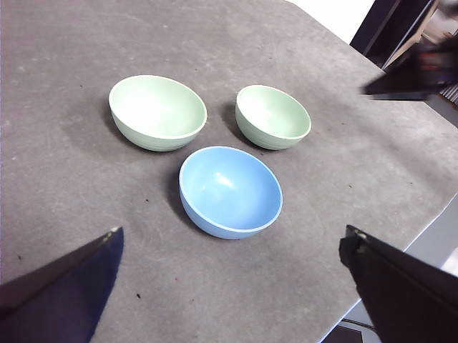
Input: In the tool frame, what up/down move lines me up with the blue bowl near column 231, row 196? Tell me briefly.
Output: Shift 123 millimeters down.
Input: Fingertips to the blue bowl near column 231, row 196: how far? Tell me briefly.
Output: Approximately 331 millimeters.
